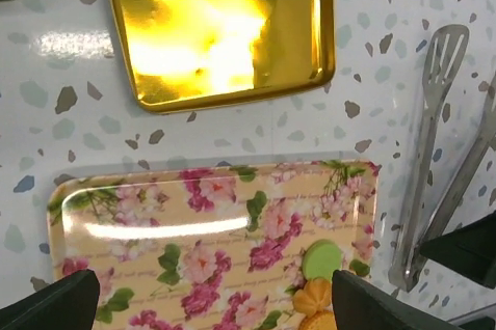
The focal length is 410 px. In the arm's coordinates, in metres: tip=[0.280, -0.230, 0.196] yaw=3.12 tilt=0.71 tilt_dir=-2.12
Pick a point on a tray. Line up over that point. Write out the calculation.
Tray: pixel (253, 43)
Spot straight below the gripper: (126, 191)
Offset right in the picture ≈ 0.106 m
Offset up in the picture ≈ 0.113 m
Picture right, in the arm's axes = (cos(yaw), sin(yaw)) = (cos(3.12), sin(3.12)) = (-1.000, 0.022)
Picture up, in the arm's axes = (-sin(yaw), cos(yaw)) = (-0.022, -1.000)
Move = offset right * picture right + offset up * picture up = 0.106 * (-1.000, 0.022) + 0.113 * (-0.022, -1.000) = (-0.108, -0.111) m
Goal = tip + move = (0.280, -0.230) + (-0.108, -0.111) = (0.172, -0.341) m
Distance to move = sqrt((-0.108)^2 + (-0.111)^2) = 0.155 m
Already lined up (within 0.02 m)? 0.155 >= 0.02, so no
